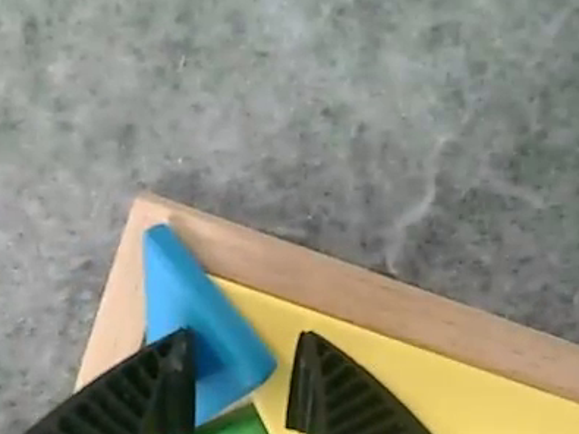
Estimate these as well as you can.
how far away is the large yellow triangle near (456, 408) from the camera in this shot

Roughly 0.137 m from the viewpoint.

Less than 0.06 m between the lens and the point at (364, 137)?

No.

